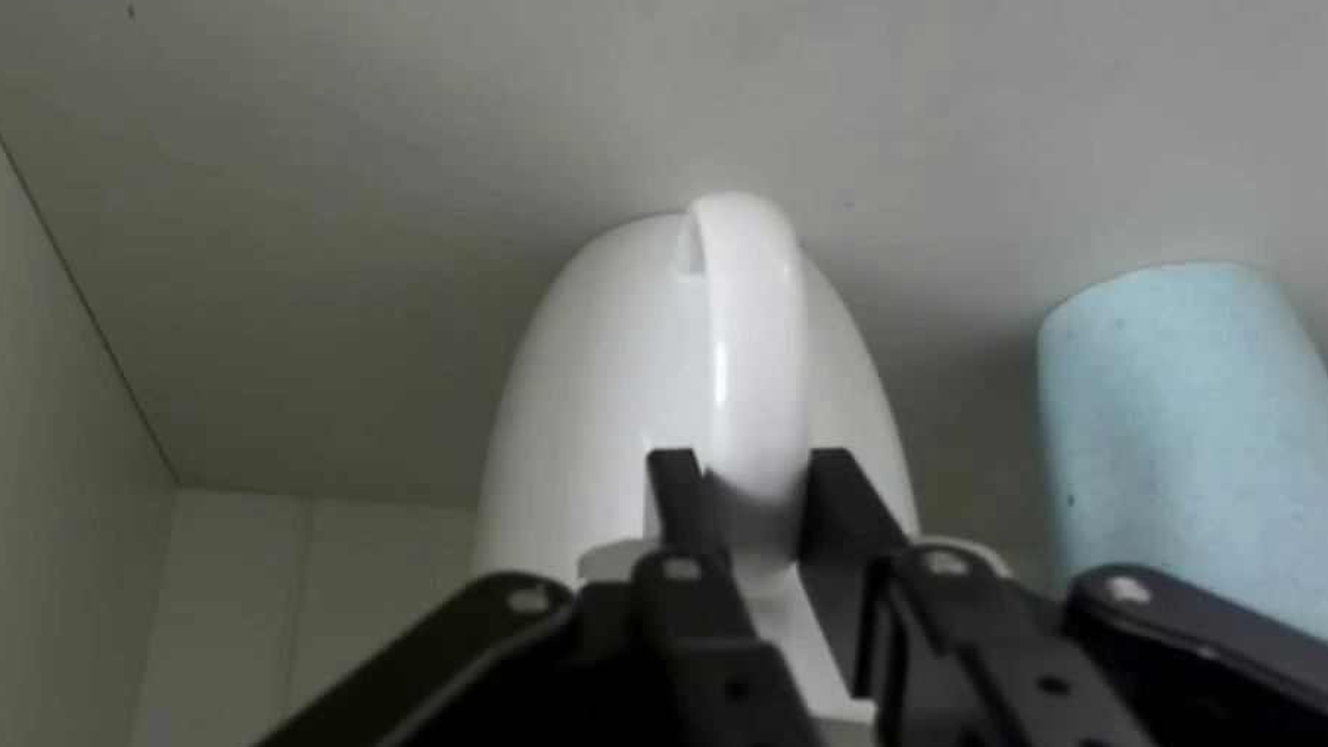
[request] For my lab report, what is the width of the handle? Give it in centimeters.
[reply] 1.5 centimetres
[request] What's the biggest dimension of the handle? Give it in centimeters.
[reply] 6.5 centimetres
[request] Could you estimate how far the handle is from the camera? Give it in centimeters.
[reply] 18.0 centimetres
